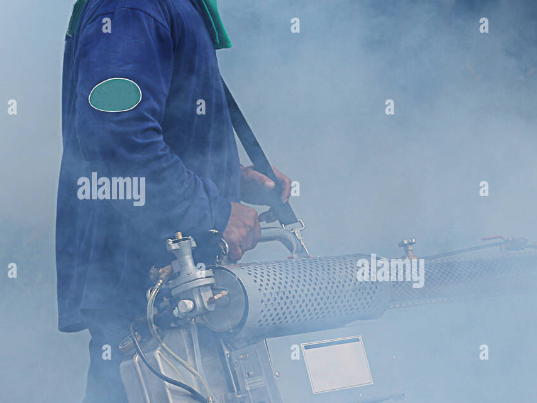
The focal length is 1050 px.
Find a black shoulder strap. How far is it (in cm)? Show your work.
Location: (259, 163)
Opposite edges: (223, 83), (287, 225)
Span in pixels = sqrt((287 - 223)**2 + (225 - 83)**2) = 156 px
True span ~ 37.8 cm
Distance from the camera = focal length * true span / span in pixels = 1050 * 37.8 / 156 = 254.4 cm
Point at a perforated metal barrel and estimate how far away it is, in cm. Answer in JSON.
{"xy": [356, 298], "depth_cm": 228.8}
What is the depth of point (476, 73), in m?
3.112
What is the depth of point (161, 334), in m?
2.163
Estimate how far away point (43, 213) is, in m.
2.978
